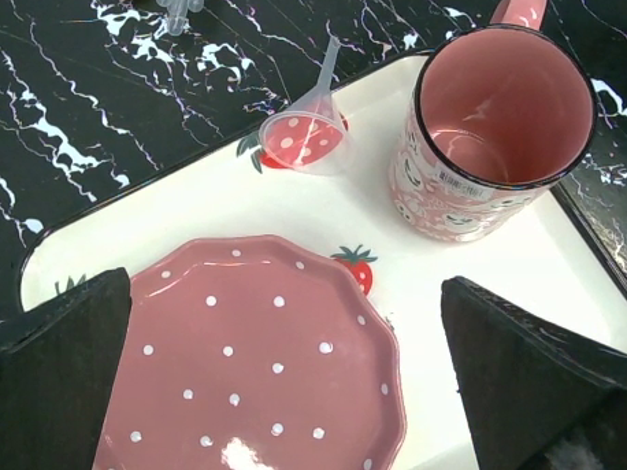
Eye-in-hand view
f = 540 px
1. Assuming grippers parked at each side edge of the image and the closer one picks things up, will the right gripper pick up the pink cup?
yes
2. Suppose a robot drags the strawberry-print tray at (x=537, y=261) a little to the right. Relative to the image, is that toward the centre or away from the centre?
away from the centre
